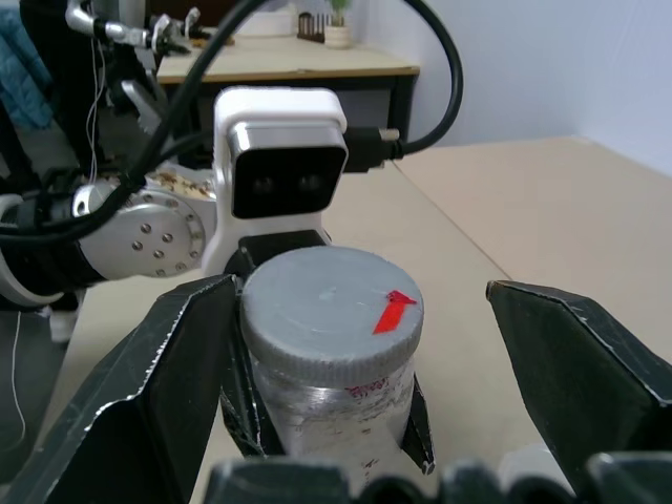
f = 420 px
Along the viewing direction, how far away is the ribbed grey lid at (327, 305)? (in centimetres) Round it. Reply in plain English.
The ribbed grey lid at (327, 305) sits 10 centimetres from the camera.
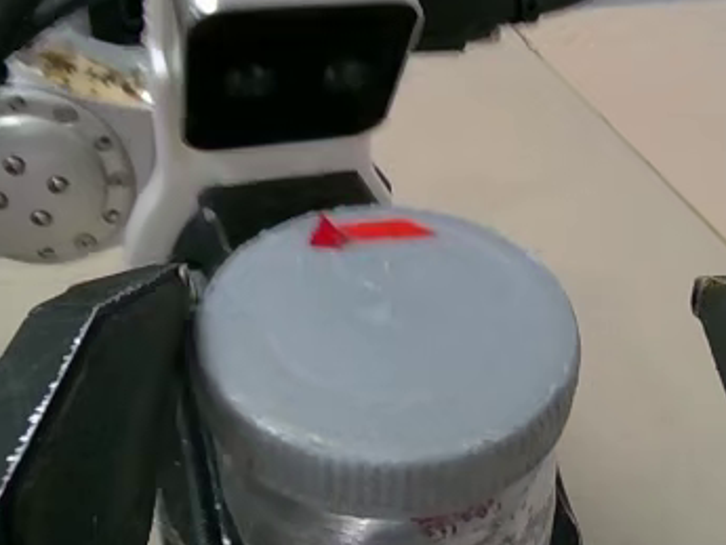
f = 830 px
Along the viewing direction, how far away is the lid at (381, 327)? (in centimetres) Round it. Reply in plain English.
The lid at (381, 327) sits 10 centimetres from the camera.
